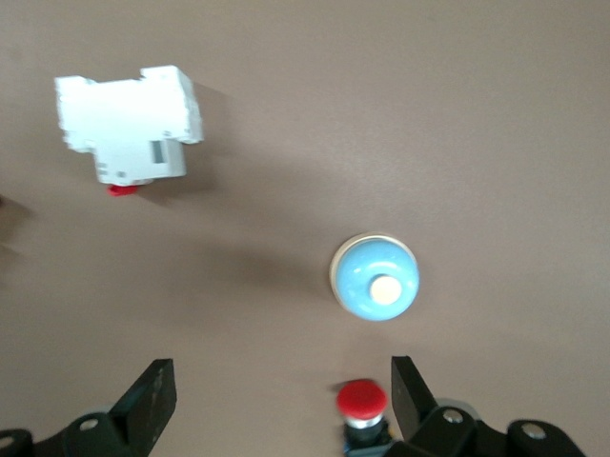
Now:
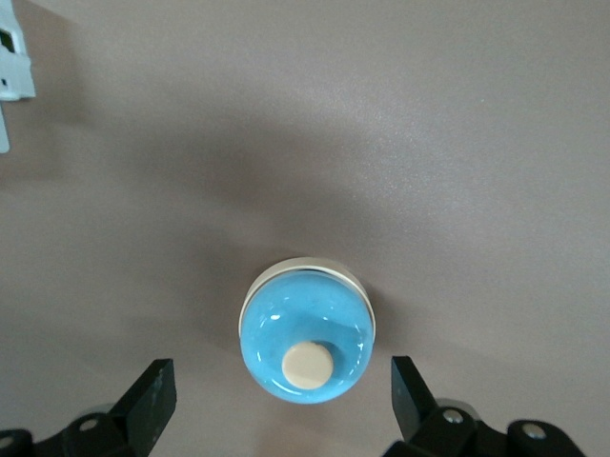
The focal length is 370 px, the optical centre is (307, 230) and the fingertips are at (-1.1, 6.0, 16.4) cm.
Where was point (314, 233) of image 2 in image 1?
[375, 217]
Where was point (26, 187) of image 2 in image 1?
[194, 196]
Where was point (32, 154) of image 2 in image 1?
[199, 176]
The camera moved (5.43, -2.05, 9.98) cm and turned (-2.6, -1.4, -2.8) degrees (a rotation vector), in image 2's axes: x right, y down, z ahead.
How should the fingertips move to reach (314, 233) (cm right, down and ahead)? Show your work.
In image 1: (375, 217)
Lens distortion: small
With the camera's turn undone = (375, 217) rotated by (2.6, 1.4, 2.8) degrees = (386, 204)
Parallax in x = 386 - 314 = 72 px
Pixels from centre = 386 - 307 = 79 px
Depth = (focal length * move right - pixels from centre * move ahead) / parallax = (370 * 5.43 - 79 * 9.98) / 72 = (2009.1 - 788.42) / 72 = 1220.68 / 72 = 17.0 cm
Right of the camera = (x - centre x) * depth / focal length = (314 - 307) * 17.0 / 370 = 0.3 cm
Down from the camera = (y - centre y) * depth / focal length = (233 - 230) * 17.0 / 370 = 0.1 cm
From the fingertips = (right, down, depth) - fingertips = (0.3, 0.1, 17.0) - (-1.1, 6.0, 16.4) = (1.4, -5.9, 0.6) cm
Between the fingers? no
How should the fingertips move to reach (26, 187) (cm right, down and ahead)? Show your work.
In image 1: (194, 196)
Lens distortion: small
With the camera's turn undone = (194, 196) rotated by (2.6, 1.4, 2.8) degrees = (205, 174)
Parallax in x = 205 - 26 = 179 px
Pixels from centre = 205 - 307 = -102 px
Depth = (focal length * move right - pixels from centre * move ahead) / parallax = (370 * 5.43 - (-102) * 9.98) / 179 = (2009.1 - (-1017.96)) / 179 = 3027.06 / 179 = 16.9 cm
Right of the camera ≈ -13.0 cm
Down from the camera ≈ -2.0 cm
From the fingertips = (right, down, depth) - fingertips = (-13.0, -2.0, 16.9) - (-1.1, 6.0, 16.4) = (-11.9, -8.0, 0.5) cm
Between the fingers? no
